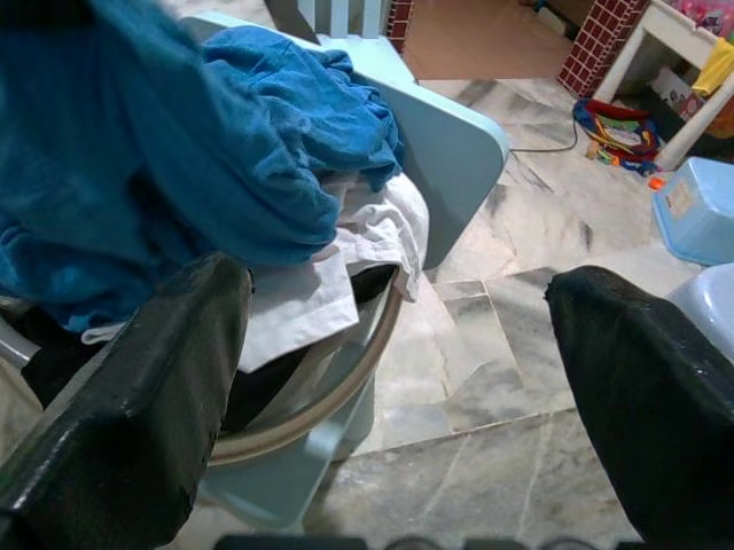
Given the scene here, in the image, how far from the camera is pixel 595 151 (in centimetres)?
163.2

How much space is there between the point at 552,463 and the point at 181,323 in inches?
38.88

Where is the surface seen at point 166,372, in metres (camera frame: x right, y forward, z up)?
(-0.027, 0.062, -0.014)

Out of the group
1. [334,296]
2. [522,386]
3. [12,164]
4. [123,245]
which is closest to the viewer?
[12,164]

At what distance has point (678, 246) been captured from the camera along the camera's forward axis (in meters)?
1.321

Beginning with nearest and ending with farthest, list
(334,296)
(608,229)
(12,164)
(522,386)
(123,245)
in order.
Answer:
(12,164)
(123,245)
(334,296)
(522,386)
(608,229)

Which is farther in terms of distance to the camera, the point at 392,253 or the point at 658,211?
the point at 658,211

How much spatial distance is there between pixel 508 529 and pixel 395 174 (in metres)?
0.711

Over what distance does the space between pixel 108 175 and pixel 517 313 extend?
103.1cm

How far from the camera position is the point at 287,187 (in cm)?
25.7

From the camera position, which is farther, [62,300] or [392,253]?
[392,253]

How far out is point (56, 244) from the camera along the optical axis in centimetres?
24.0

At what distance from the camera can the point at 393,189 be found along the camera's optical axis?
388mm

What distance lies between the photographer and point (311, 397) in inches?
14.76

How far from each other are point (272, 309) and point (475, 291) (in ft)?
3.016

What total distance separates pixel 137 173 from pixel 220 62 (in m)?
0.133

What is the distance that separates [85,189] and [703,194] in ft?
4.890

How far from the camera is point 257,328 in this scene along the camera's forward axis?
0.275 meters

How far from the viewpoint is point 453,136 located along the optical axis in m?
0.423

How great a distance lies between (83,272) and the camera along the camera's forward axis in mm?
251

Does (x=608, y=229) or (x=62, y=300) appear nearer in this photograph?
(x=62, y=300)

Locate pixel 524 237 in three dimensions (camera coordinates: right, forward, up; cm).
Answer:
(44.0, 129.5, 9.6)

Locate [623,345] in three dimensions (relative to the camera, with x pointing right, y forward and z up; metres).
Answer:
(0.041, 0.074, -0.012)
